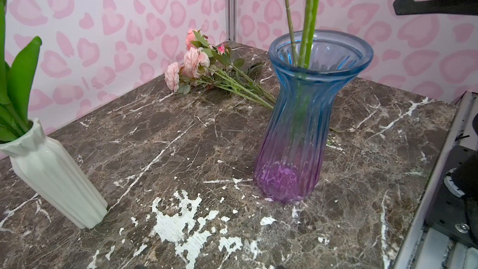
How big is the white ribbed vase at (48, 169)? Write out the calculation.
Physical span ≈ 17.5 cm
Edges: (19, 137), (98, 224)
Span in pixels = √((98 - 19)² + (224 - 137)²) = 118 px
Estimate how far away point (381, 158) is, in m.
0.39
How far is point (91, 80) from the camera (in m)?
0.59
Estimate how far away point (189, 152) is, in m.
0.45
